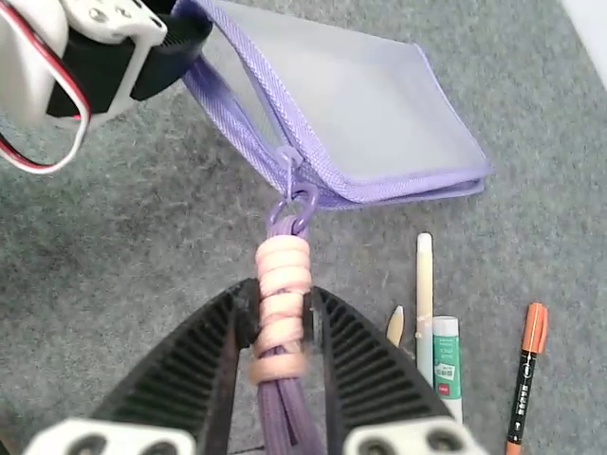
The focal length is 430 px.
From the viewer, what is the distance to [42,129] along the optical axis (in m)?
0.283

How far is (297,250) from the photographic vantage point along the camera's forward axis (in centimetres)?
13.3

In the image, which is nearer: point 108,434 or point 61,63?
point 108,434

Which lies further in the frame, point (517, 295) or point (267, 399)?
point (517, 295)

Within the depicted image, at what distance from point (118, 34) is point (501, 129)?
329mm

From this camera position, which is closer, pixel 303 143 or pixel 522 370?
pixel 303 143

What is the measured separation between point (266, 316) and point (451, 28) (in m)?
0.350

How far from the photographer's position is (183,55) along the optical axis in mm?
176

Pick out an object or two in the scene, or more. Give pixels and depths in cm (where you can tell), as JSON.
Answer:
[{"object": "orange marker", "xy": [527, 364], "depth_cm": 34.5}, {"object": "zip slider", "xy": [288, 172]}, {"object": "green-and-white tube", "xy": [446, 364], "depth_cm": 32.4}, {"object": "thin white stick", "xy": [423, 275], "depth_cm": 33.3}]

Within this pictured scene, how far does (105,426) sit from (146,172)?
0.247m

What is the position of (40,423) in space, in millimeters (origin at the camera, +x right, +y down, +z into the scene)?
(-171, 123, 268)

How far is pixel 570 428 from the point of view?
0.360 m

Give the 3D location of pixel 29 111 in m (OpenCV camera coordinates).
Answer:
(-0.096, -0.040, 0.145)

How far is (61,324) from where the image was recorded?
0.906ft

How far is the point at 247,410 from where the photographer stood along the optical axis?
0.979ft

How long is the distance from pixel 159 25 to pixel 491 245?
0.303 meters

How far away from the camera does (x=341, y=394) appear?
0.090 m

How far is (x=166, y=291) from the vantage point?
0.963 feet
